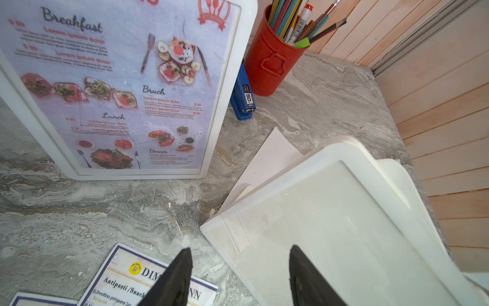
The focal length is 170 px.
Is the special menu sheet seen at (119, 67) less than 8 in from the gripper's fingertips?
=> yes
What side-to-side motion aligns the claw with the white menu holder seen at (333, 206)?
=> 6.2 cm to the right
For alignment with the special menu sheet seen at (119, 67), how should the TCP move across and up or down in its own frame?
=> 8.6 cm to the left, 8.6 cm up
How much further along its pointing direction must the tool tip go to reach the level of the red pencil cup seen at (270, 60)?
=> 26.8 cm
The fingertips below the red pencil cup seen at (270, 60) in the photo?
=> yes
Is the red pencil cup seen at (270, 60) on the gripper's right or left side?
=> right
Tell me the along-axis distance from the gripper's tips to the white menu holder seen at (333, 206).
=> 2.5 cm
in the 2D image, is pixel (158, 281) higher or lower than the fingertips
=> lower
